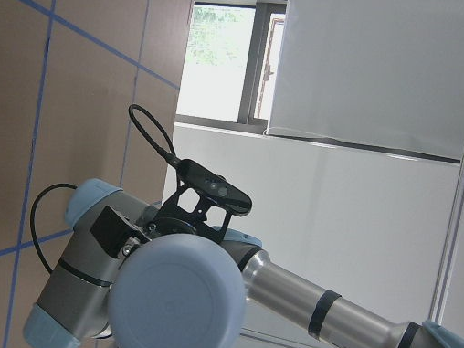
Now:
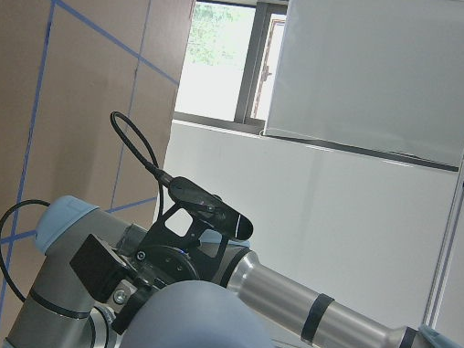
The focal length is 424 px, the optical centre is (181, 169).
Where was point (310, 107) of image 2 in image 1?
[312, 105]
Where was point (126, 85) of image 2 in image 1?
[126, 93]
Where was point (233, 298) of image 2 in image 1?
moved
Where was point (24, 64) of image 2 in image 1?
[25, 79]
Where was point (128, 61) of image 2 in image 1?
[127, 69]
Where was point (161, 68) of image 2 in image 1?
[161, 74]
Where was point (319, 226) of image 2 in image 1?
[326, 223]
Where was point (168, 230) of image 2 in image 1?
moved
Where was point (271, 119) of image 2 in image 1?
[274, 118]
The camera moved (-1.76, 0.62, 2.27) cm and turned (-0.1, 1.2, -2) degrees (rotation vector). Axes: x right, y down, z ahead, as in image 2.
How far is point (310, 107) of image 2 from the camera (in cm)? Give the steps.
In image 1: (312, 105)
Lens distortion: small
Corrected for the turn = (312, 105) rotated by (0.1, -1.2, 2) degrees = (305, 109)
Parallax in x = 305 − 310 = -5 px, too small to triangulate
Depth ≈ 212.7 cm
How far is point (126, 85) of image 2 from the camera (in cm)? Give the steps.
In image 1: (126, 93)
Lens distortion: small
Corrected for the turn = (126, 93) rotated by (0.1, -1.2, 2) degrees = (120, 90)
Parallax in x = 120 − 126 = -6 px, too small to triangulate
Depth ≈ 102.7 cm
